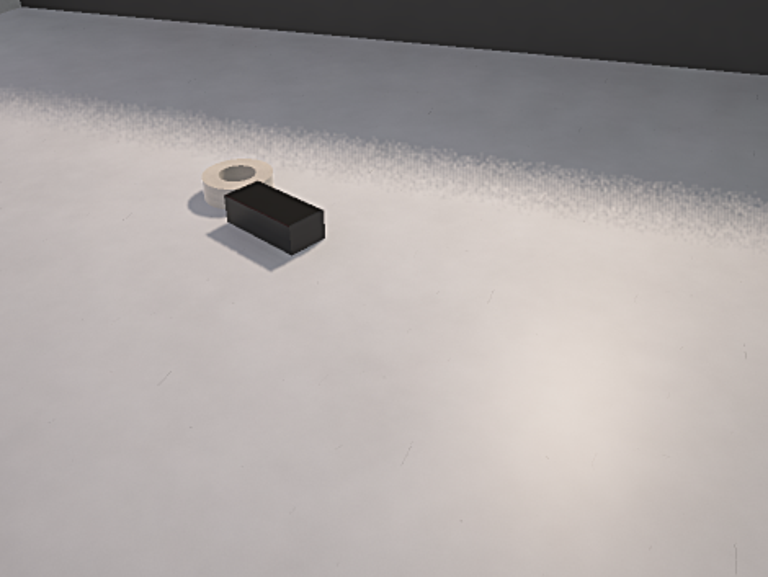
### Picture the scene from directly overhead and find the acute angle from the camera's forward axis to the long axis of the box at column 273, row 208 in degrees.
47

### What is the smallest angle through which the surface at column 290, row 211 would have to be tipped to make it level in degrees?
0

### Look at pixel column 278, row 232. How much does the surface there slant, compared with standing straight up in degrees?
1

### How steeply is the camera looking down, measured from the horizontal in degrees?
34

